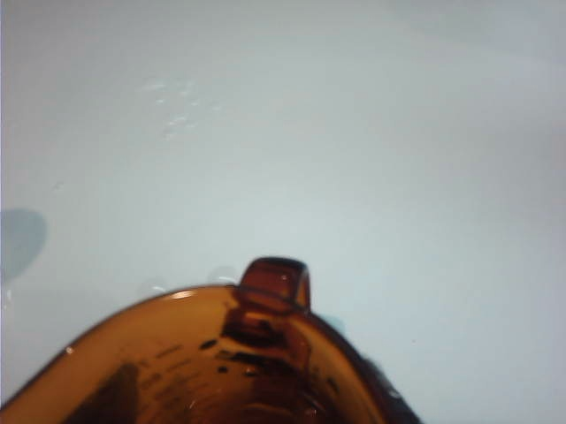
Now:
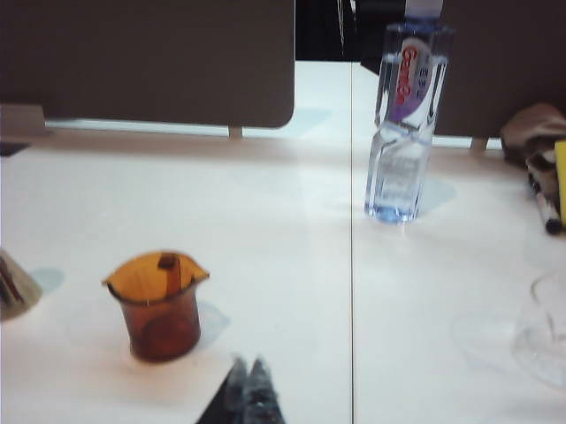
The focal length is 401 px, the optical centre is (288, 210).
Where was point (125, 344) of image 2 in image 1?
out of view
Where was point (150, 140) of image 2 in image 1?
out of view
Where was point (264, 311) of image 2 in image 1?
out of view
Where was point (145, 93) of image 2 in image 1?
out of view
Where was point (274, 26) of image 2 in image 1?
out of view
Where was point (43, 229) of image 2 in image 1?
[39, 116]
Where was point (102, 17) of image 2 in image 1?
out of view
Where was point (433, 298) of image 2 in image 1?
out of view
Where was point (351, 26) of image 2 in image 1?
out of view
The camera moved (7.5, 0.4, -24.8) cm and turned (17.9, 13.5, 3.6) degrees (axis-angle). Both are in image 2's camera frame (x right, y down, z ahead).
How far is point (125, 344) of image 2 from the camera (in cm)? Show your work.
Match in image 1: out of view, so can't triangulate
Estimated depth ≈ 30.2 cm
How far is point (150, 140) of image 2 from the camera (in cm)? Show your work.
Match in image 1: out of view, so can't triangulate
Estimated depth ≈ 68.4 cm
